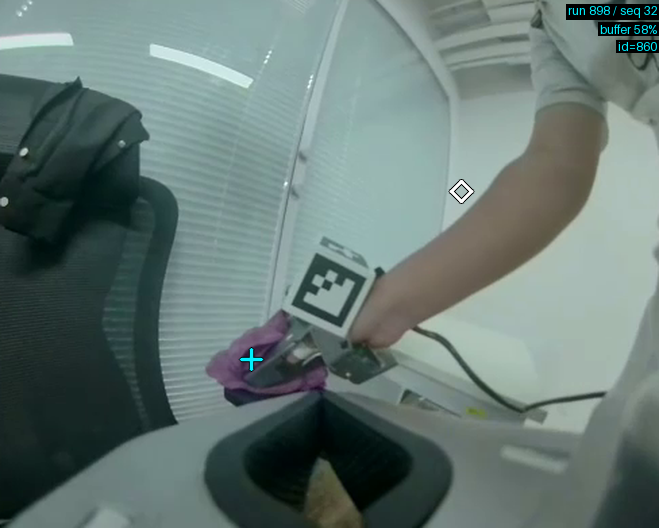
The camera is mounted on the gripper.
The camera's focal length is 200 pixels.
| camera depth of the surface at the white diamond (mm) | 1257 |
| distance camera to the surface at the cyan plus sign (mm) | 205 |
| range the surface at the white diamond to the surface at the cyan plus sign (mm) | 1561 |
